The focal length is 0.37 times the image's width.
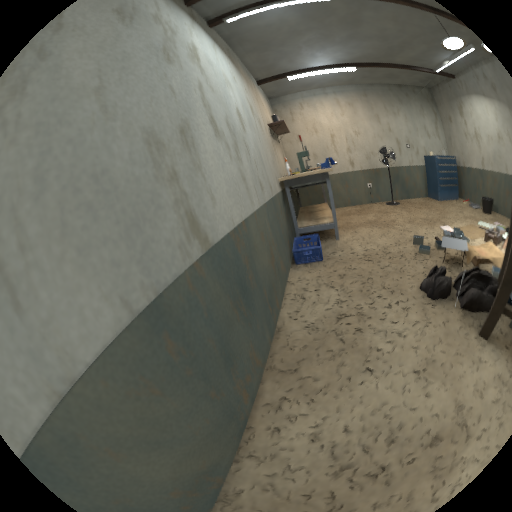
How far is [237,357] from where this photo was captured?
68.6 cm

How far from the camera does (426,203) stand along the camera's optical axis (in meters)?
2.577

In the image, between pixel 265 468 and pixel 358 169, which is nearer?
pixel 265 468

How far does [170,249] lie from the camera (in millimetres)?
463

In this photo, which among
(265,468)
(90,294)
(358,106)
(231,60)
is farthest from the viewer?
(358,106)

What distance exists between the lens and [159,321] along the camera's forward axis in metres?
0.385

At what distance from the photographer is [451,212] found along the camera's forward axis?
1.882 m

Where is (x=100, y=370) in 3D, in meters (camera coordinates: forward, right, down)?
(0.214, -0.284, 0.209)

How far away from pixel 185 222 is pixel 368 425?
105.8 cm

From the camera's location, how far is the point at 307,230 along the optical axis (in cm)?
230.0

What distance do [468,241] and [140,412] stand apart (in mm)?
2755

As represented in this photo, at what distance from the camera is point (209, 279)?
60.7 centimetres

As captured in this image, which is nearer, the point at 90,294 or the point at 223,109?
the point at 90,294

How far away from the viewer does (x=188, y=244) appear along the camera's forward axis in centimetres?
53.6

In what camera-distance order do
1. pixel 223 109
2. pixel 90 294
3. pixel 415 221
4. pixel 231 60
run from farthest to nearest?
1. pixel 415 221
2. pixel 231 60
3. pixel 223 109
4. pixel 90 294

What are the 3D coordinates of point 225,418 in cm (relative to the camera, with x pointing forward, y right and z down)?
(51.1, -11.4, 60.6)

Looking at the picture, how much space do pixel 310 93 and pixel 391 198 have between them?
9.325ft

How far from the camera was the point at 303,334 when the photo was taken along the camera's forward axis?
109.0cm

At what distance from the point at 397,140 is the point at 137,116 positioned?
4542mm

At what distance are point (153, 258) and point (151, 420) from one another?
1.303ft

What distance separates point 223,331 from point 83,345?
48.1 cm

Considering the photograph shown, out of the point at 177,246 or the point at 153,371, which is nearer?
the point at 153,371

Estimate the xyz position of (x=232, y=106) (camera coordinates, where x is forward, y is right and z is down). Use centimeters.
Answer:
(102.1, -16.5, -104.7)
